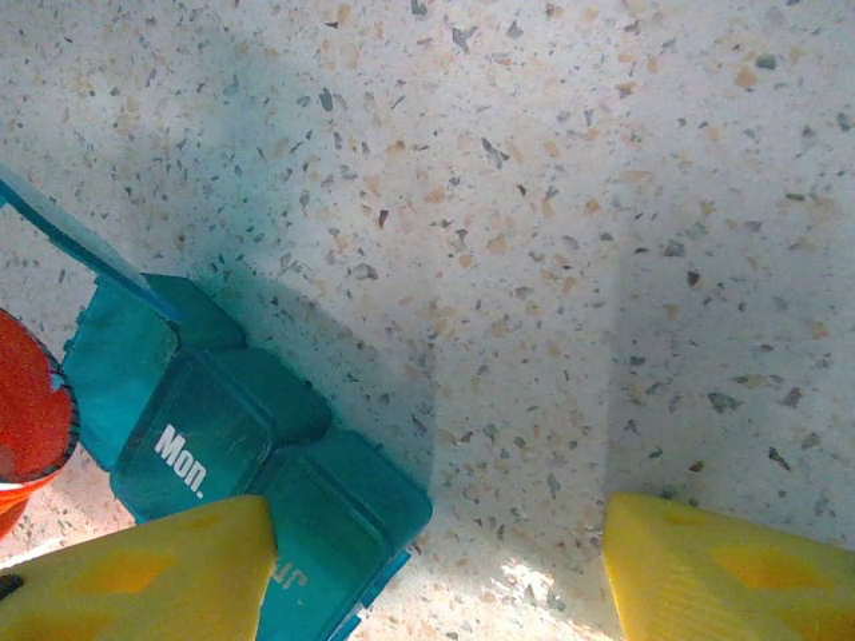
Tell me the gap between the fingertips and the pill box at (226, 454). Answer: Roughly 0.042 metres.
